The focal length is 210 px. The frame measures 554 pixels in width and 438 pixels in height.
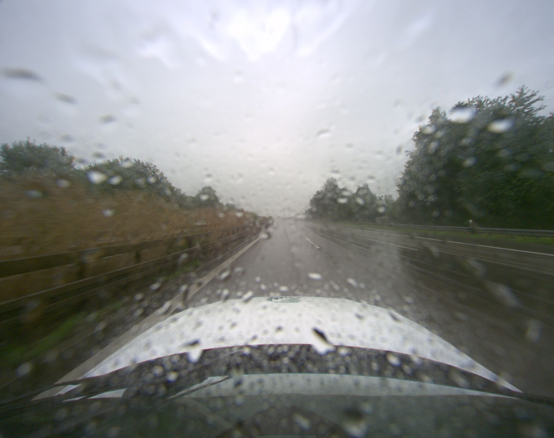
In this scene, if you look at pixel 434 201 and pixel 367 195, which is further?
pixel 367 195

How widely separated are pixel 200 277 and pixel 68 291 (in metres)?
3.14

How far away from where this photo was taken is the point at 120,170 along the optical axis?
4018cm

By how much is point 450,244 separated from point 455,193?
23.0 meters

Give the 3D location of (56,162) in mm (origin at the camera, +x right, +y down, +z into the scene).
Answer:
(-28196, -6891, 26030)

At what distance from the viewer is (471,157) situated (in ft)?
75.5

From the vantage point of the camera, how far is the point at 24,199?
2.87m

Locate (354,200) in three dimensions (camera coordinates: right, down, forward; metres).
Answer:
(21.20, -5.02, 59.60)

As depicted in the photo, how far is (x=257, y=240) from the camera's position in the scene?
49.7ft

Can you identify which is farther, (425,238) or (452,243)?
(425,238)

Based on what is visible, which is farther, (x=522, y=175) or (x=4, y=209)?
(x=522, y=175)

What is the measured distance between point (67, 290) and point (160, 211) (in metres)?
3.02

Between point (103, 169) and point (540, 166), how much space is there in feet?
193

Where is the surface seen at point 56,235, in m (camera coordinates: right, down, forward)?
(-3.61, 0.28, 3.34)

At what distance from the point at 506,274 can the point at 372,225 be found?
30.2 m

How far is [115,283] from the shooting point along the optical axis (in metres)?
3.60

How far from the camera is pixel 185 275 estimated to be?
5287 mm

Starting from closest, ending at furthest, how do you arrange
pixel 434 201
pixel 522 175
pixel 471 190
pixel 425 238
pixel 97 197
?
1. pixel 97 197
2. pixel 425 238
3. pixel 522 175
4. pixel 471 190
5. pixel 434 201

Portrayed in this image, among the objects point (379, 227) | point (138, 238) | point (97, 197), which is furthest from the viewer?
point (379, 227)

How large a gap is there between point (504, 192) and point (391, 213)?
931 inches

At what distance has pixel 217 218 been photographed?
1197 centimetres

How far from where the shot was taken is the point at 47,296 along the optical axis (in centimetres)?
265

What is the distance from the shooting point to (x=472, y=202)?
818 inches
